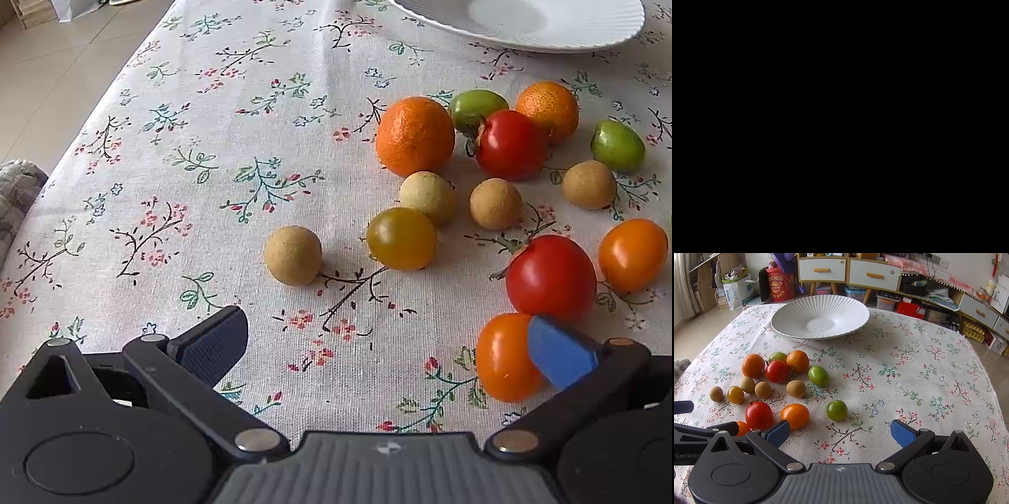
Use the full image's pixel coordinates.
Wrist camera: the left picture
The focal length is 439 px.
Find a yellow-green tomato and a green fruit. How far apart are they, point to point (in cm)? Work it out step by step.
Yellow-green tomato: at (401, 237), depth: about 18.4 cm
Green fruit: at (477, 108), depth: about 23.0 cm
Offset in the image plane: about 7.9 cm
Depth offset = 23.0 - 18.4 = 4.6 cm
Straight-line distance = sqrt(offset in the image plane^2 + depth offset^2) = sqrt(7.9^2 + 4.6^2) = 9.1 cm
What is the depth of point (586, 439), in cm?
5.5
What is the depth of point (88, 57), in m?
0.952
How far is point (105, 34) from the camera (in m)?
1.011
